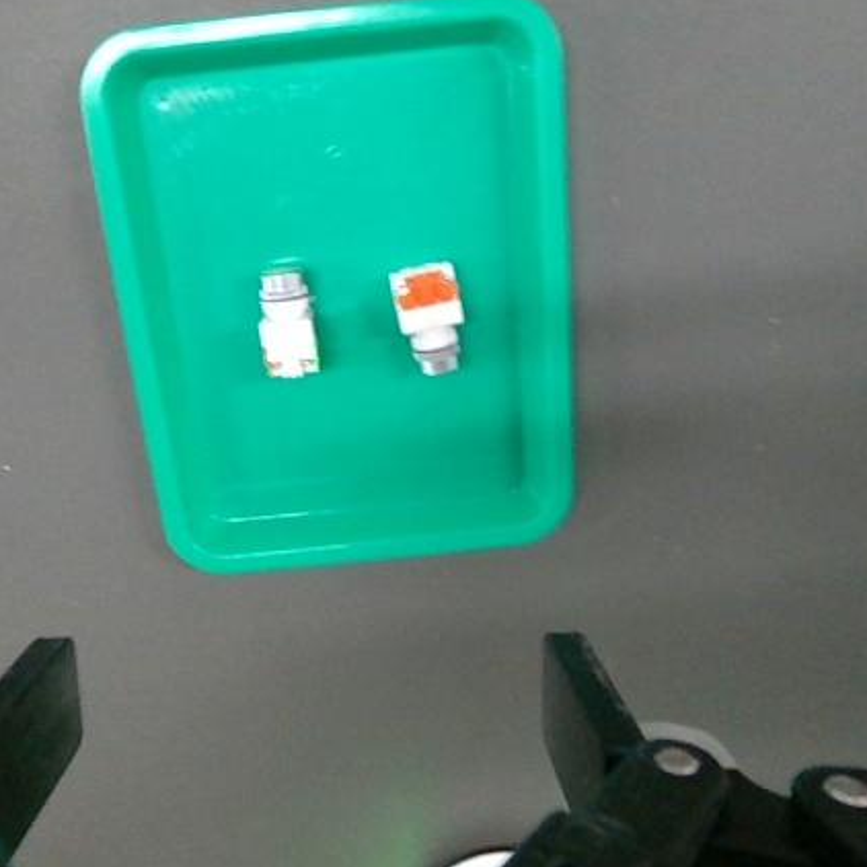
jaws-to-green tray at x=354, y=142 translation: 0.4 centimeters to the right, 17.8 centimeters up, 32.0 centimeters forward.
